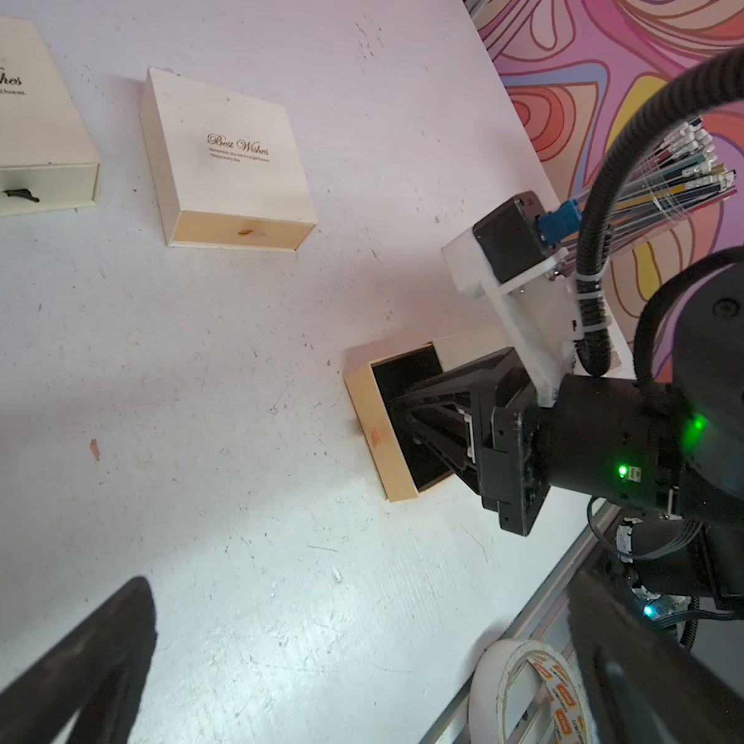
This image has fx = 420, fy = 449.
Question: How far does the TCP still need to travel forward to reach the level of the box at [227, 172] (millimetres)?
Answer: 214mm in the pointing direction.

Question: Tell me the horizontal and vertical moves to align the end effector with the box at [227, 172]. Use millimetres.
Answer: 78mm left and 72mm up, then it's aligned.

